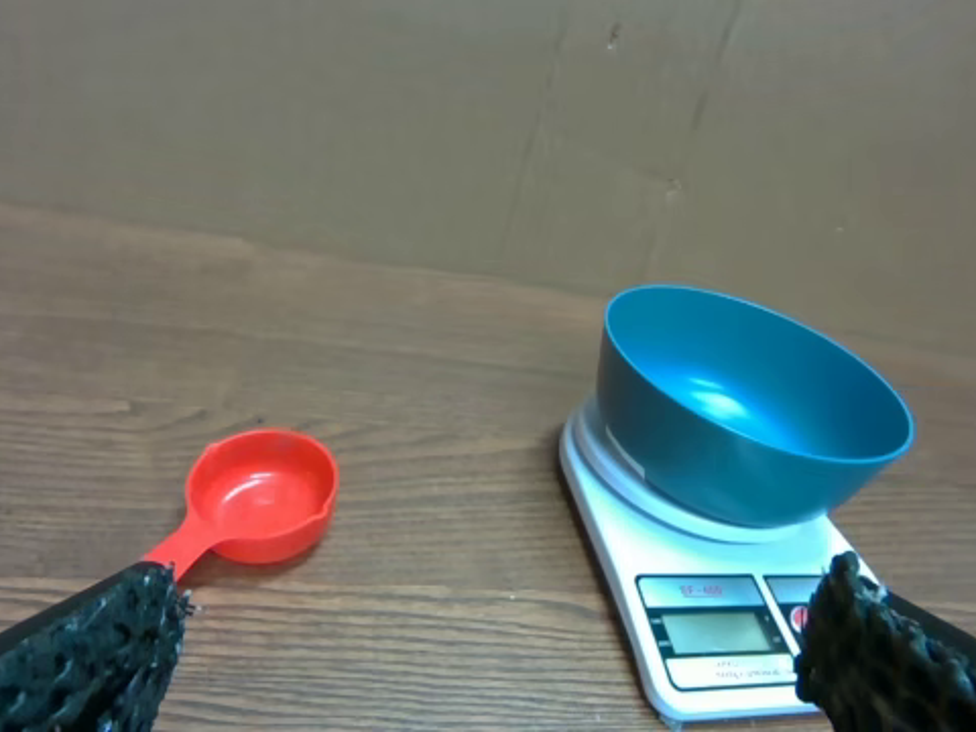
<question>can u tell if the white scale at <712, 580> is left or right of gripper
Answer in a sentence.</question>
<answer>From the hand's current position, the white scale at <712, 580> is to the right.</answer>
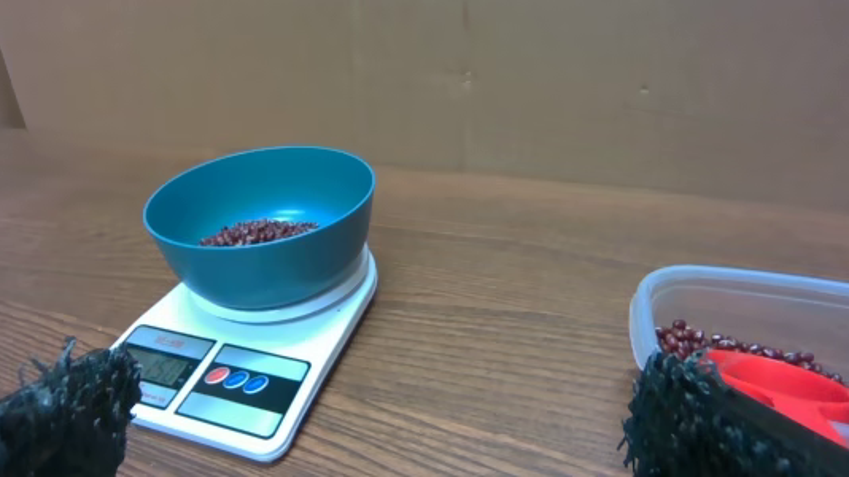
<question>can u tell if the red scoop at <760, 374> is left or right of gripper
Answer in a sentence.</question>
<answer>From the hand's current position, the red scoop at <760, 374> is to the right.</answer>
